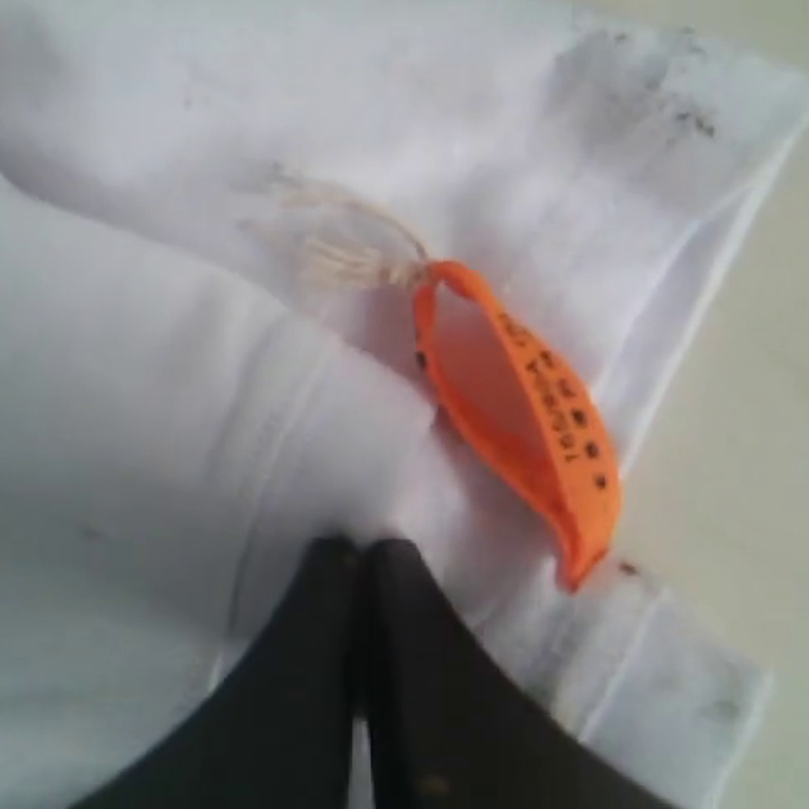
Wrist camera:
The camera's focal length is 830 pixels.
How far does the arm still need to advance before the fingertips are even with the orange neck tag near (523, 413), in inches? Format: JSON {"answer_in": 0.5}
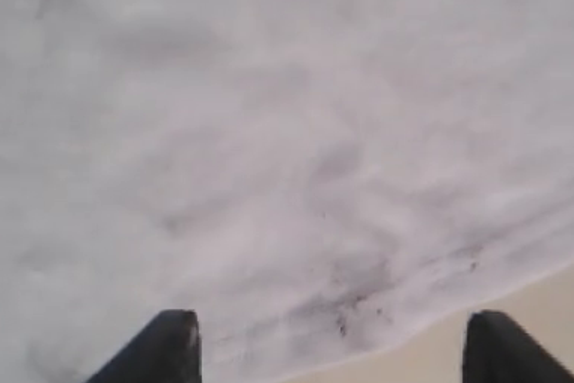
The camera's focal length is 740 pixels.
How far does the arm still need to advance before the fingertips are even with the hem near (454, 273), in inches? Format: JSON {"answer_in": 5.1}
